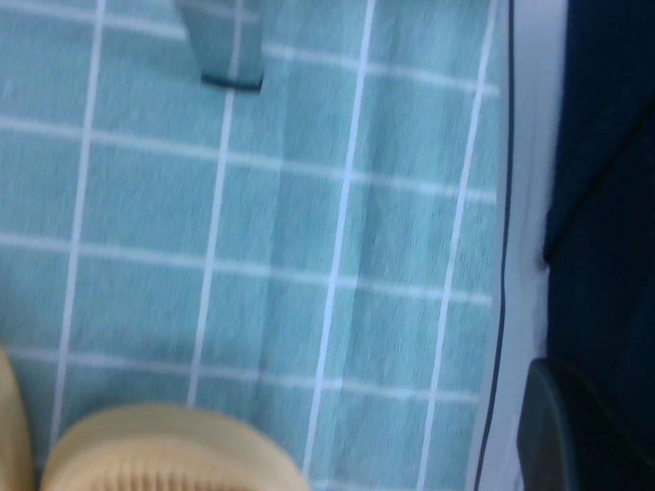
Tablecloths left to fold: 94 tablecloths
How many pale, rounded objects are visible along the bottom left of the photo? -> Two
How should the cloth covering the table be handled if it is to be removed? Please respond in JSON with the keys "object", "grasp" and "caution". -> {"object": "cloth covering the table", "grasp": "pinch the fabric at a free edge and lift gently", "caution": "clear any items resting on it first and avoid pulling abruptly"}
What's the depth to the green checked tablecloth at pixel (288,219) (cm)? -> approx. 23.3 centimeters
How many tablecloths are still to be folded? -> 94 tablecloths
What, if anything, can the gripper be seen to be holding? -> Nothing visible
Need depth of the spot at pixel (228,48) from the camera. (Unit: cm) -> approx. 22.6 centimeters
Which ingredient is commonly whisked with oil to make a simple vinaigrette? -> Vinegar
